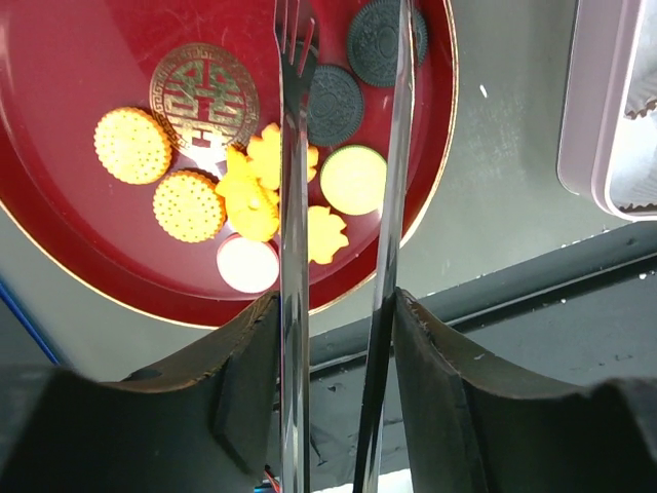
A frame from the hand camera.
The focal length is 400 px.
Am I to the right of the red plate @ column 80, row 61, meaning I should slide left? Yes.
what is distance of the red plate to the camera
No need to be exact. 10 inches.
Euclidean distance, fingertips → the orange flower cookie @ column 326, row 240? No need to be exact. 5 inches.
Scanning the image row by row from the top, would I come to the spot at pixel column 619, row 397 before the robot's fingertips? No.
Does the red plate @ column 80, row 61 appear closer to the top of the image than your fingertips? Yes.
